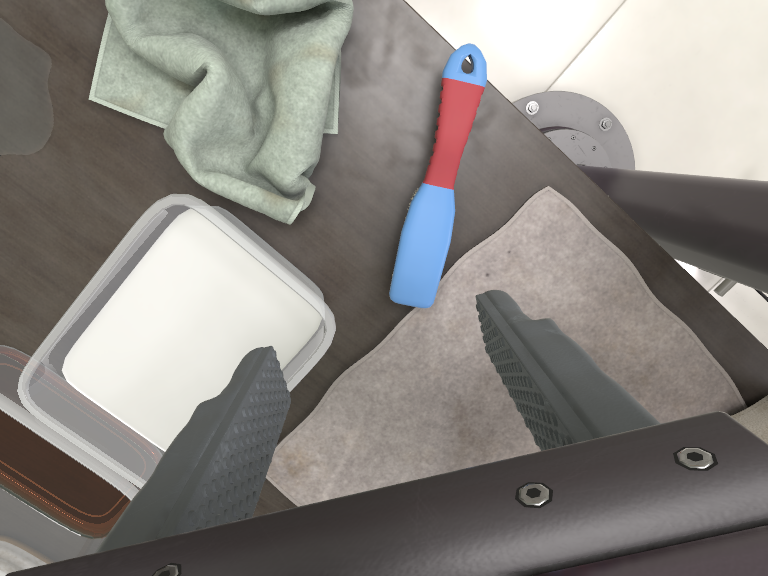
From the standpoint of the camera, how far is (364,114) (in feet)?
1.08

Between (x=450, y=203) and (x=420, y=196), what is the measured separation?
2.0 cm

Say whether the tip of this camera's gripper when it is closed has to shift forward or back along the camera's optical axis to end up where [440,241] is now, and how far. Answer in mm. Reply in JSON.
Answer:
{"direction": "forward", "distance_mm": 136}

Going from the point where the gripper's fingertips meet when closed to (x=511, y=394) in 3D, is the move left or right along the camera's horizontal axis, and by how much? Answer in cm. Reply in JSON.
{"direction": "right", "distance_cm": 3.9}

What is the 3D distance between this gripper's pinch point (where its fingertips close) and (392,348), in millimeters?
188

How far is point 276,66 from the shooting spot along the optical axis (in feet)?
0.98

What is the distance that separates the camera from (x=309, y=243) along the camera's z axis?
13.85 inches

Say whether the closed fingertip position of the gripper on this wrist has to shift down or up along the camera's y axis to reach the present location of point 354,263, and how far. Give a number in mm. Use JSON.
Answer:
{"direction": "up", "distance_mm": 40}

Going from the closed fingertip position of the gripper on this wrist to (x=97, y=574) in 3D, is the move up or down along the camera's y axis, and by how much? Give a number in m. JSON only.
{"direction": "down", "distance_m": 0.018}

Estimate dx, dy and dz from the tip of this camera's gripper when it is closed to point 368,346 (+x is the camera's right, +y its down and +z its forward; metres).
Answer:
(-0.011, 0.021, 0.190)

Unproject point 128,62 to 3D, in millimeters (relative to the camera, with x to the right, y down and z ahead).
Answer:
(-163, -144, 315)

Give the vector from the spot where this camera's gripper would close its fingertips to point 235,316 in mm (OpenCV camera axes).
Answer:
(-97, -4, 142)

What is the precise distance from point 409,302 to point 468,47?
160 mm

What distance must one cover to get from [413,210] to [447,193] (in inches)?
0.93

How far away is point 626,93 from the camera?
3.392 ft

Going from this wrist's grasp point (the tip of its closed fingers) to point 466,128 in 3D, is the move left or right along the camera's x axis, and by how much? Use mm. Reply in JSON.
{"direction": "right", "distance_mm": 50}

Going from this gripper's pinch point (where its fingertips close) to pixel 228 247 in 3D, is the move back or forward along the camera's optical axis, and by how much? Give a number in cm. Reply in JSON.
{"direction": "forward", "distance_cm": 12.9}

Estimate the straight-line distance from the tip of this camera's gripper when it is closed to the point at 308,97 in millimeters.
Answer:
177

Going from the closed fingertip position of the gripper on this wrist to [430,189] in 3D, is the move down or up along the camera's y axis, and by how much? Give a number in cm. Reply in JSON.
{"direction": "up", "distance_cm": 8.4}

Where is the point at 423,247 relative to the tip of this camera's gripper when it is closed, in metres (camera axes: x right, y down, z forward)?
(0.027, -0.049, 0.137)
